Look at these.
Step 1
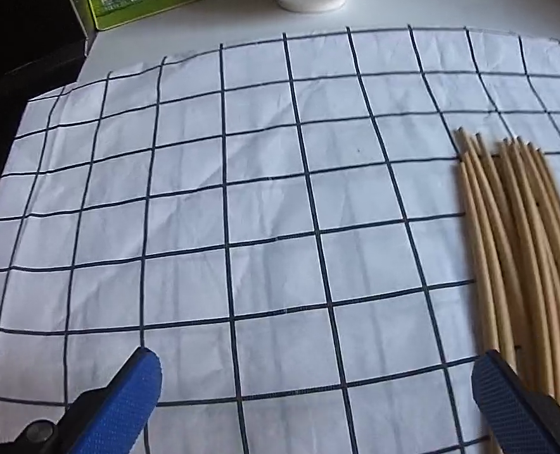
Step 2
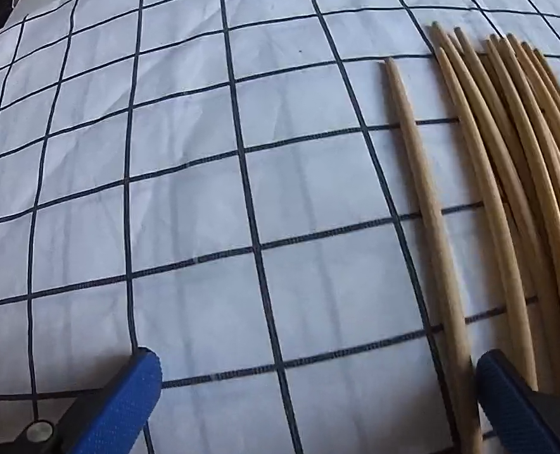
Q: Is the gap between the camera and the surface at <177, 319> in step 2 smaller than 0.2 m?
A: yes
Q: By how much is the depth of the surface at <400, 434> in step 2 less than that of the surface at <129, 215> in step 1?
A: 0.117 m
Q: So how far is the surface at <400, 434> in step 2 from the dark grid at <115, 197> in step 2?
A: around 0.130 m
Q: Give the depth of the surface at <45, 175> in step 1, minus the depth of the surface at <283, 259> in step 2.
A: 0.113 m
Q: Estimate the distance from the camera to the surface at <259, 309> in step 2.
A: around 0.119 m
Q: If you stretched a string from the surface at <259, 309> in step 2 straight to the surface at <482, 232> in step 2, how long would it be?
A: around 0.080 m
